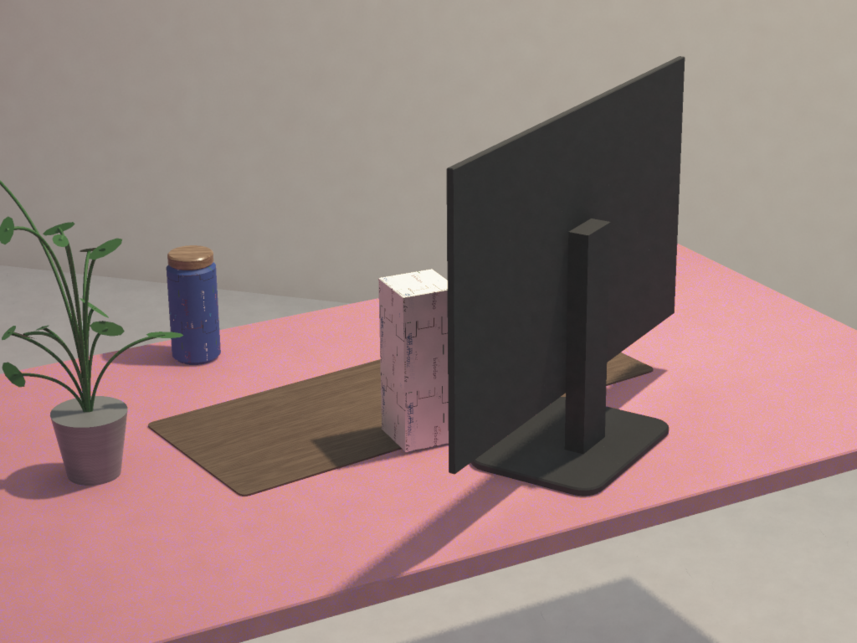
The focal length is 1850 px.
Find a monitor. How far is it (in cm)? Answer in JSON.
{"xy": [561, 285], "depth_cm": 209.3}
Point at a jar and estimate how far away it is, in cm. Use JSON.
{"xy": [193, 305], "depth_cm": 241.6}
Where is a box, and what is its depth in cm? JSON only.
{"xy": [414, 358], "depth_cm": 215.4}
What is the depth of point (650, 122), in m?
2.21
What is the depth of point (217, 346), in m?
2.46
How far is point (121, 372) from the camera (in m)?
2.43
